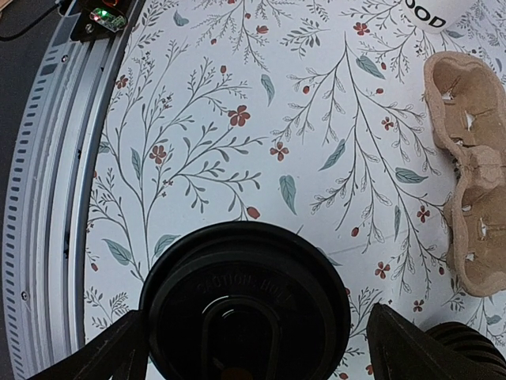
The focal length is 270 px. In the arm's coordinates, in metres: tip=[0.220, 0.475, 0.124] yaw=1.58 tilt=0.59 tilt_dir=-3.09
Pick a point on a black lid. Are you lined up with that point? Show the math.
Black lid: at (247, 302)
Spot straight below the gripper: (257, 326)
Gap right in the picture ≈ -0.003 m
Gap up in the picture ≈ 0.012 m
Picture right, in the arm's axes = (cos(yaw), sin(yaw)) = (cos(1.58), sin(1.58)) = (-0.009, 1.000)
Picture up, in the arm's axes = (-sin(yaw), cos(yaw)) = (-1.000, -0.009)
Move = gap right * picture right + gap up * picture up = -0.003 * (-0.009, 1.000) + 0.012 * (-1.000, -0.009) = (-0.012, -0.003) m
Target = tip + move = (0.220, 0.475) + (-0.012, -0.003) = (0.208, 0.472) m
Length of the move = sqrt((-0.012)^2 + (-0.003)^2) = 0.012 m
Lined up (within 0.02 m)? 0.012 < 0.02, so yes
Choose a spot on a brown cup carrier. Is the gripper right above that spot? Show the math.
Brown cup carrier: at (464, 93)
Spot straight below the gripper: (257, 326)
Gap right in the picture ≈ 0.214 m
Gap up in the picture ≈ 0.160 m
Picture right, in the arm's axes = (cos(yaw), sin(yaw)) = (cos(1.58), sin(1.58)) = (-0.009, 1.000)
Picture up, in the arm's axes = (-sin(yaw), cos(yaw)) = (-1.000, -0.009)
Move = gap right * picture right + gap up * picture up = 0.214 * (-0.009, 1.000) + 0.160 * (-1.000, -0.009) = (-0.162, 0.213) m
Target = tip + move = (0.220, 0.475) + (-0.162, 0.213) = (0.058, 0.688) m
Length of the move = sqrt((-0.162)^2 + 0.213^2) = 0.268 m
Lined up (within 0.02 m)? 0.268 >= 0.02, so no
